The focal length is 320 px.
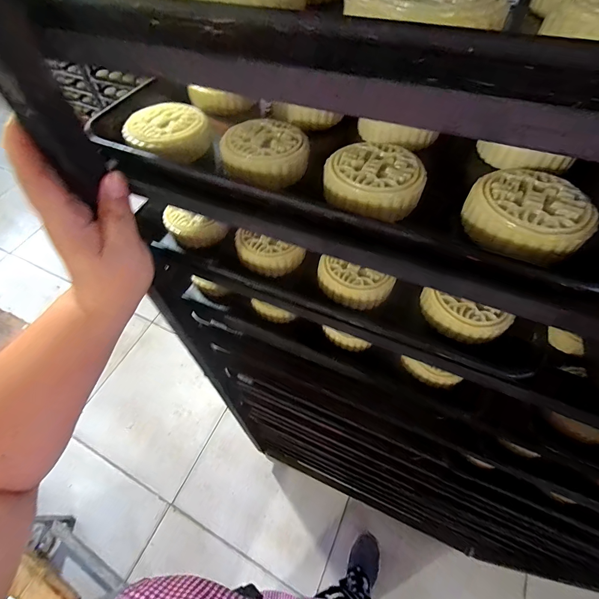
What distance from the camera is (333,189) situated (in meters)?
0.230

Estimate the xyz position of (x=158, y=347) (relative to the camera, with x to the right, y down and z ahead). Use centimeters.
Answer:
(-72.2, 23.5, 160.9)

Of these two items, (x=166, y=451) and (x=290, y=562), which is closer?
(x=290, y=562)

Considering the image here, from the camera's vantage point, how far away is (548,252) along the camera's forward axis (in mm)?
203

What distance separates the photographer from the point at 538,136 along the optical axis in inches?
4.62

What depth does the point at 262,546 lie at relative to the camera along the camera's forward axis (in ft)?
3.873

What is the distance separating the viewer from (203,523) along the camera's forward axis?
123.8cm

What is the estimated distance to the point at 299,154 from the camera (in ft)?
0.812

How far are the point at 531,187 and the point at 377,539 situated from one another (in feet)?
4.361

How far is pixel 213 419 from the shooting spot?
1.422 meters

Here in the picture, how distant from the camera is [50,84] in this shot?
0.573 ft

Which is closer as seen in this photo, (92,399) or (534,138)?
(534,138)

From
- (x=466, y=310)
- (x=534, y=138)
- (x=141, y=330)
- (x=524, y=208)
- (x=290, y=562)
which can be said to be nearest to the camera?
(x=534, y=138)

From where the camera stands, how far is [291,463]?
3.769 feet

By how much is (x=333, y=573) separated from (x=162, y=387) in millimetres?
995

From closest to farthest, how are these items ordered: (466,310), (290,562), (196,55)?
1. (196,55)
2. (466,310)
3. (290,562)

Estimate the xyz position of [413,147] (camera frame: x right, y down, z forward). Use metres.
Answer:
(0.097, -0.133, 0.281)

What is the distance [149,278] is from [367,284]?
7.44 inches

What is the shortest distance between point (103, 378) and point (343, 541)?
1246 mm

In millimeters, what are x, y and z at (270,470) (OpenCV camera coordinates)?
(-122, 673, 1307)

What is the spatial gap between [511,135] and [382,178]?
0.107 metres

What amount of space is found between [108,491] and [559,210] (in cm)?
160.3
